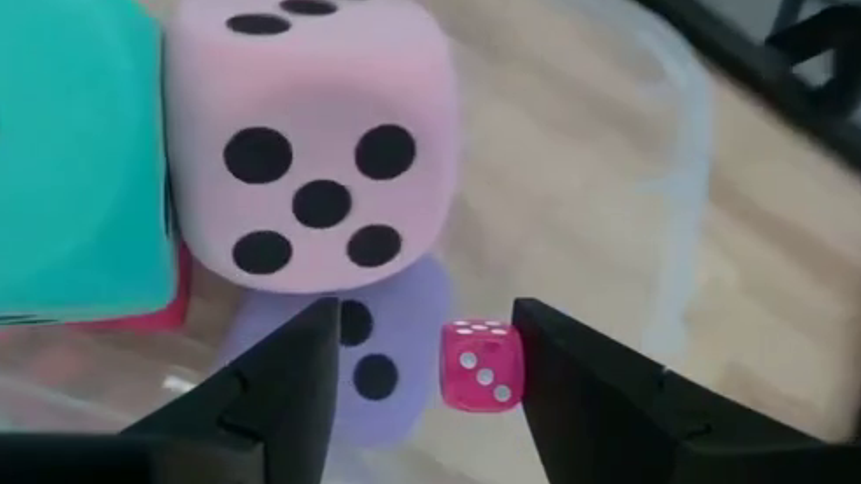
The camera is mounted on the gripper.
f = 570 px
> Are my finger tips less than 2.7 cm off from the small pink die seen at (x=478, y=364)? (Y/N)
Y.
